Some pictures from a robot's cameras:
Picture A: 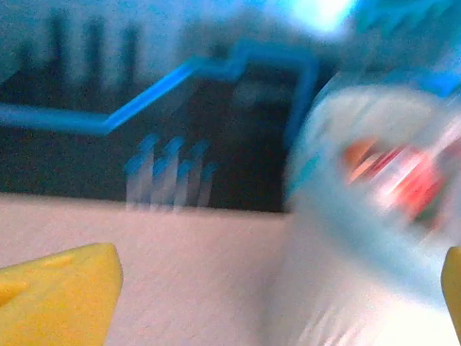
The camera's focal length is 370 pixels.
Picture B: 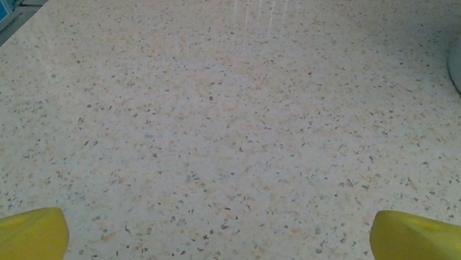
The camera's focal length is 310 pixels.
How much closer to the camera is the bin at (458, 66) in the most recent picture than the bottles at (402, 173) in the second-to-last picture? 63 mm
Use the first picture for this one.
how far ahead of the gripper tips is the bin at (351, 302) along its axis Approximately 127 mm
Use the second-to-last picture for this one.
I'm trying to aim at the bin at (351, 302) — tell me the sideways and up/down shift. Right by 56 mm, then down by 175 mm
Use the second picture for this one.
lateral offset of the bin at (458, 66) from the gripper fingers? Right by 211 mm
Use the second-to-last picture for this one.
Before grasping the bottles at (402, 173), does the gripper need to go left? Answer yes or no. No
